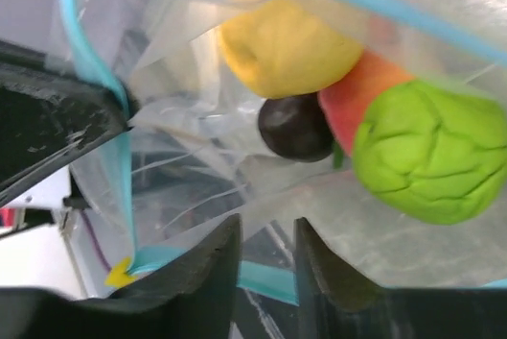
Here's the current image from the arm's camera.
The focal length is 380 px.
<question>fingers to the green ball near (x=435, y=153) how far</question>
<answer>0.083 meters</answer>
